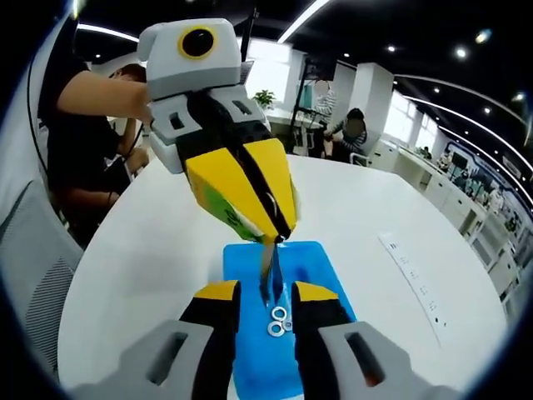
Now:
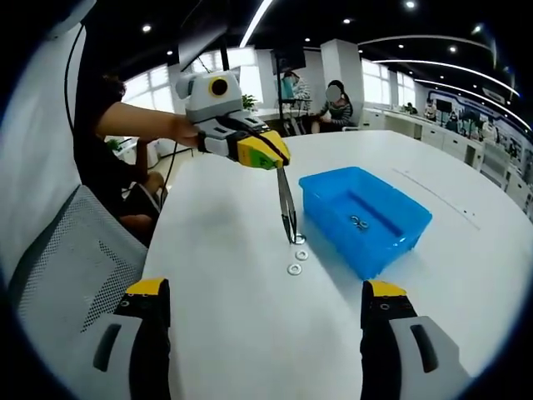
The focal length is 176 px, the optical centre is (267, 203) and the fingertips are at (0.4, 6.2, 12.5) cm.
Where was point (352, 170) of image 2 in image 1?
[313, 245]
